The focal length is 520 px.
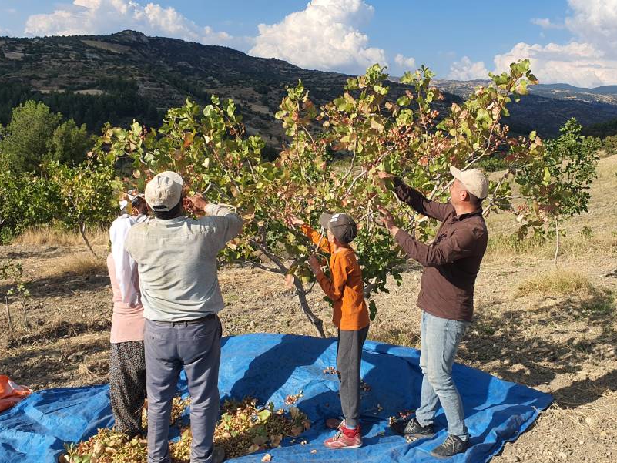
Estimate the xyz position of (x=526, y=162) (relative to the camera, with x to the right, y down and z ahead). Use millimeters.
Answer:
(1845, -581, 4304)

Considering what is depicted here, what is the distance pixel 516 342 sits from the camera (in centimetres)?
591

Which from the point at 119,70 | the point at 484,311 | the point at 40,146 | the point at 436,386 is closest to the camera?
the point at 436,386

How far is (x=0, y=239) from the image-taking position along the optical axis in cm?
1433

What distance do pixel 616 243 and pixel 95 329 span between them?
9729mm

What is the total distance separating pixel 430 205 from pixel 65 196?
10.3 m

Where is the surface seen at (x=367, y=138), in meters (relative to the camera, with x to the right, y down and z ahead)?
(0.40, -0.62, 3.48)

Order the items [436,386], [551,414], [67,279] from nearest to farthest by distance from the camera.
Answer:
[436,386] < [551,414] < [67,279]

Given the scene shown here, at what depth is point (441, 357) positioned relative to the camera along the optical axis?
3.19 m

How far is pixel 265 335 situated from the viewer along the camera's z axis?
481 cm

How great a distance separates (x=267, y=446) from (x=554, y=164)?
692 cm

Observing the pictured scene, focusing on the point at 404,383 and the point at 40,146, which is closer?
the point at 404,383

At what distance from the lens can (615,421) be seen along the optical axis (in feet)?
12.6

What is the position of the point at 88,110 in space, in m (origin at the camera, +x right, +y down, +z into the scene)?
(-20.97, -11.58, 51.68)

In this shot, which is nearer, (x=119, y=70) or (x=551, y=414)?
(x=551, y=414)

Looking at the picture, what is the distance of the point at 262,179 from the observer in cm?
359

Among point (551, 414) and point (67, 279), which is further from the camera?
point (67, 279)

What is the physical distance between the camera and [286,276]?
11.4 feet

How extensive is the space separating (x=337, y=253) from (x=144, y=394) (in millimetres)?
1706

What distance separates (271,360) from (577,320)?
4224 millimetres

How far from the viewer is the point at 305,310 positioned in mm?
4729

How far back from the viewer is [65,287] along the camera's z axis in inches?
379

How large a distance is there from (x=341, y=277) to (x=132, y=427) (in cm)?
183
